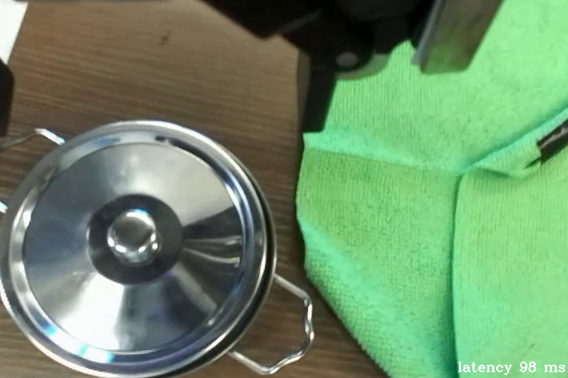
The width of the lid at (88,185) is 12 cm.
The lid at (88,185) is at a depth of 23 cm.
